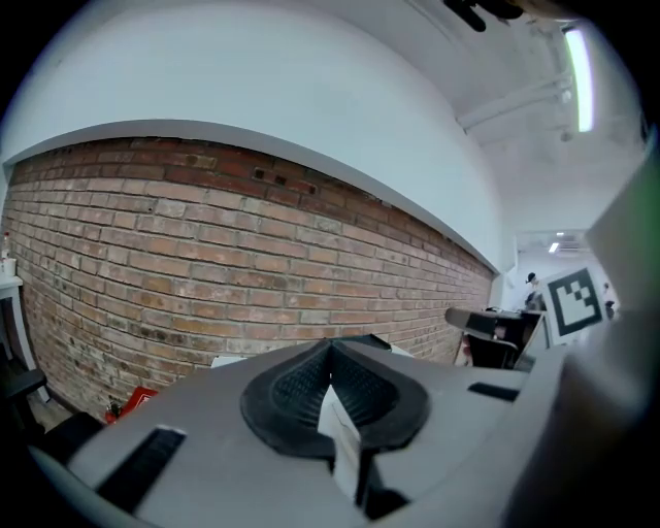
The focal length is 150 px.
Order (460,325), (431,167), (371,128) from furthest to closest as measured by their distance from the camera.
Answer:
(431,167) → (371,128) → (460,325)

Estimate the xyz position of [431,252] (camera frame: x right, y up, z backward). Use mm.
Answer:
(638, 75, -873)

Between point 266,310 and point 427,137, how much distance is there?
3.857ft

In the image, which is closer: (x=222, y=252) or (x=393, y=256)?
(x=222, y=252)

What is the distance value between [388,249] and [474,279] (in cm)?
145.0

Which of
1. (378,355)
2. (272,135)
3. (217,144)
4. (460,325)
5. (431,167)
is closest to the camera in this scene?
(378,355)

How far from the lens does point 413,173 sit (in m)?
0.576

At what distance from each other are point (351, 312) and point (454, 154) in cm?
133.5

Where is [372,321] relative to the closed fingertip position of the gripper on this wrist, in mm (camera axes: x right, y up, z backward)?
(190, -211, -569)

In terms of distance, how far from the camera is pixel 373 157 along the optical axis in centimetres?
47.9

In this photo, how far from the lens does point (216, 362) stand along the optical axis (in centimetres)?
37.6

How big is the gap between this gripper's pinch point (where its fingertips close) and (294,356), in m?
0.040

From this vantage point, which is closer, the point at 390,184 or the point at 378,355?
the point at 378,355

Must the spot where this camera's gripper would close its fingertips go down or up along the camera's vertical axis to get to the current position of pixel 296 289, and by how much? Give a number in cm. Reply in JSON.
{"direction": "down", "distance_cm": 3.4}

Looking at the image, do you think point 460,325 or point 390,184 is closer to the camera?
point 460,325

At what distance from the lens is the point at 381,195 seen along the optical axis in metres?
0.588

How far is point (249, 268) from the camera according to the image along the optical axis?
1.504ft

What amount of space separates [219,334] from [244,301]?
144 millimetres

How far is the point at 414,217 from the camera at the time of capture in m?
0.787

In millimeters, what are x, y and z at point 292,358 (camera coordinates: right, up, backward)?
(-21, -54, -79)

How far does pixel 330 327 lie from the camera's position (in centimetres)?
58.7

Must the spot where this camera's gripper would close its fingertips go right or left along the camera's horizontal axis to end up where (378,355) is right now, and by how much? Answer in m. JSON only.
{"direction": "right", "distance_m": 0.021}

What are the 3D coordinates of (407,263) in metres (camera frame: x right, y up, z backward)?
(0.413, 0.003, -0.772)

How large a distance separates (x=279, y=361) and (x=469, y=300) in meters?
1.931

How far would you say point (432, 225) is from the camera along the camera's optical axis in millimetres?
764

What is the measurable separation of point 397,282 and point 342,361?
28.69 inches

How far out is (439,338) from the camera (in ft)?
3.287
